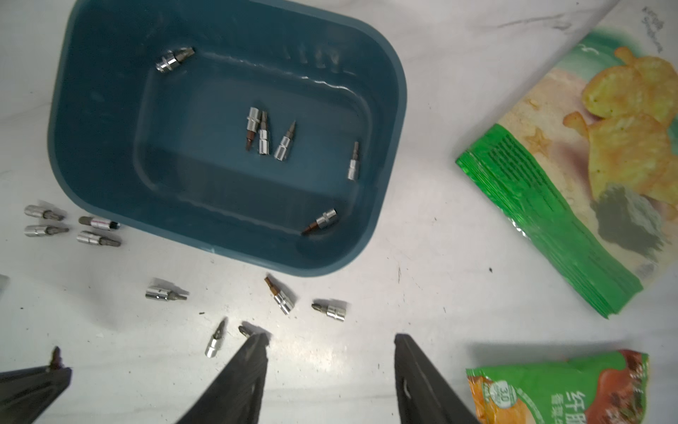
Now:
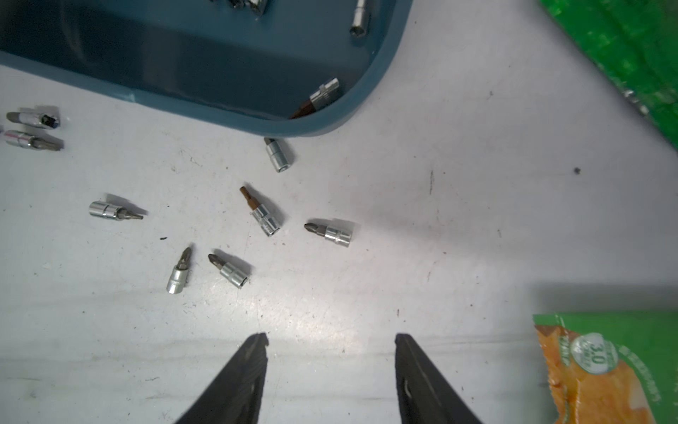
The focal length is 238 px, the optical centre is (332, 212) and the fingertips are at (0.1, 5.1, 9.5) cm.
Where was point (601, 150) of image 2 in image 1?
[504, 257]
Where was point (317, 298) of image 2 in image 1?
[320, 357]
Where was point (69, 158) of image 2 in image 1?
[126, 251]
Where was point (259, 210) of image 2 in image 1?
[279, 295]
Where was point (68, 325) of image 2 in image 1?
[114, 384]
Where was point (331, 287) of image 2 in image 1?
[330, 349]
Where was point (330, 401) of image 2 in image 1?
out of view
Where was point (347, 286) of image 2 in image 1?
[342, 348]
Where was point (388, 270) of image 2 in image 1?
[371, 336]
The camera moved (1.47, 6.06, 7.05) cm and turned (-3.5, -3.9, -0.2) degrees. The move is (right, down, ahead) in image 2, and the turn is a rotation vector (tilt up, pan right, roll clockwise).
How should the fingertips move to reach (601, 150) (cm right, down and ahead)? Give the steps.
Same point in image 1: (504, 257)
Lens distortion: small, but non-square pixels can throw off triangulation
Depth ~ 14.1 cm
Right of the camera ~ 16.1 cm
Down from the camera ~ -3.4 cm
Offset = (right, down, depth) - fingertips = (16.1, -3.4, 14.1) - (0.1, 5.1, 9.5) = (16.0, -8.5, 4.6) cm
Between the fingers? no
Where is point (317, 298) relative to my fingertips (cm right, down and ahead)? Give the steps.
Same point in image 1: (320, 357)
Lens distortion: small, but non-square pixels can throw off triangulation
Depth ~ 17.1 cm
Right of the camera ~ -1.0 cm
Down from the camera ~ 5.8 cm
Offset = (right, down, depth) - fingertips = (-1.0, 5.8, 17.1) - (0.1, 5.1, 9.5) = (-1.1, 0.7, 7.6) cm
Between the fingers? no
